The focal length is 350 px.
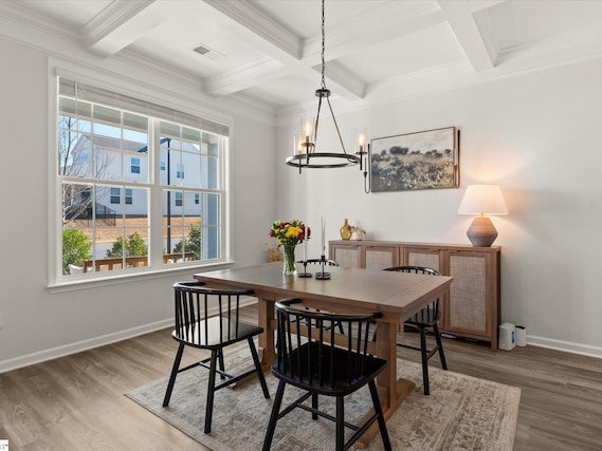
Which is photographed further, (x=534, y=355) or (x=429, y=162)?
(x=429, y=162)

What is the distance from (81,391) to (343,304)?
6.70 feet

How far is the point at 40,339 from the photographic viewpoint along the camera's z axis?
3.13 m

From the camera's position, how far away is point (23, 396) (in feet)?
8.21

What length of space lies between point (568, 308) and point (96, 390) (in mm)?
4037

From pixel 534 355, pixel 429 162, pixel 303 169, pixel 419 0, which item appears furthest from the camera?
pixel 303 169

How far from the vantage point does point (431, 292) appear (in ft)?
6.96

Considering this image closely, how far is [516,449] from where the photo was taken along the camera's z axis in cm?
184

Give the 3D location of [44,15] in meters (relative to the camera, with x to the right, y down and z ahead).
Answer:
(-2.14, -1.76, 3.02)

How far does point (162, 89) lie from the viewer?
401 cm

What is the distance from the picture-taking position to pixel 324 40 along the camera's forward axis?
10.2 ft

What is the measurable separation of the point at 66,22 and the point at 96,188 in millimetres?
1474

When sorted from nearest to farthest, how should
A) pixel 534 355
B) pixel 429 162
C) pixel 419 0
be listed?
pixel 419 0, pixel 534 355, pixel 429 162

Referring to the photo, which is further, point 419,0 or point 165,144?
point 165,144

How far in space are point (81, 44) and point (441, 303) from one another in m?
4.24

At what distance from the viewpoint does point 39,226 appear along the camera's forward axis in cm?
313

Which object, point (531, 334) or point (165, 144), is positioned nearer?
point (531, 334)

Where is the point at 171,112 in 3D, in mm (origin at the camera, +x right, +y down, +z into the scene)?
(-1493, -1315, 4130)

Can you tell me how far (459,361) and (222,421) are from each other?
2.02m

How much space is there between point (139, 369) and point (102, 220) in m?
1.58

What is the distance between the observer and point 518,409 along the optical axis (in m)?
2.21

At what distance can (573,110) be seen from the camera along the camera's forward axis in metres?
3.15

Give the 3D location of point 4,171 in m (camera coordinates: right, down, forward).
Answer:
(-2.40, -0.44, 2.93)
